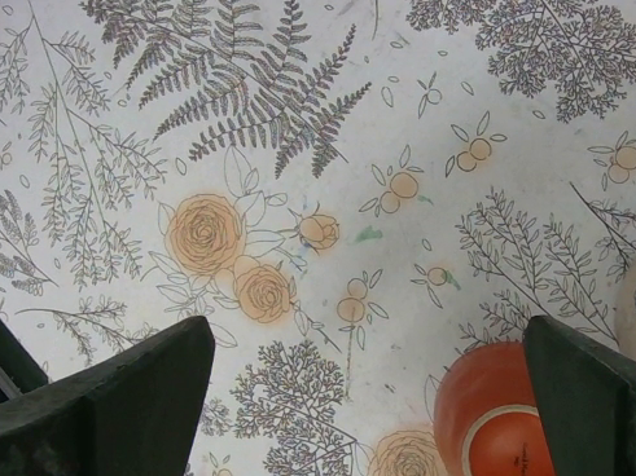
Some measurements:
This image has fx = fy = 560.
Estimate the real-world distance between the spot at (x=377, y=93) and the small orange mug at (x=511, y=455). about 16.3cm
Distance of the spot at (x=310, y=128) relative to the spot at (x=564, y=436)? about 18.5cm
Under 47cm from the camera, the spot at (x=207, y=443)? yep
